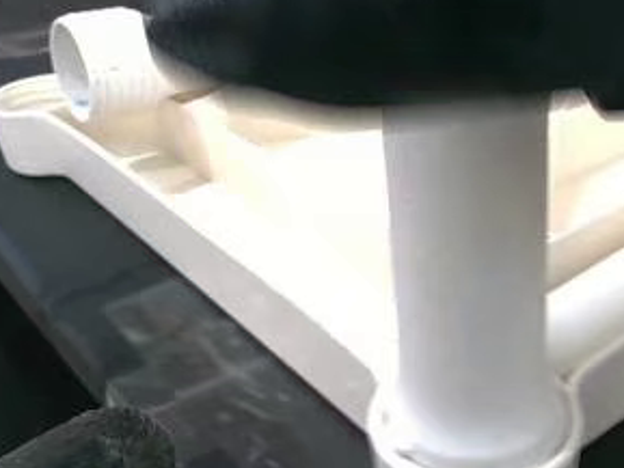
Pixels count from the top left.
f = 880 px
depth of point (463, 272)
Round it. ~18 cm
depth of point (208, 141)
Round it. ~40 cm
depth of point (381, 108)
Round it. ~14 cm
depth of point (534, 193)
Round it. ~18 cm
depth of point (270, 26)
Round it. ~13 cm
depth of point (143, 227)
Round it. ~37 cm
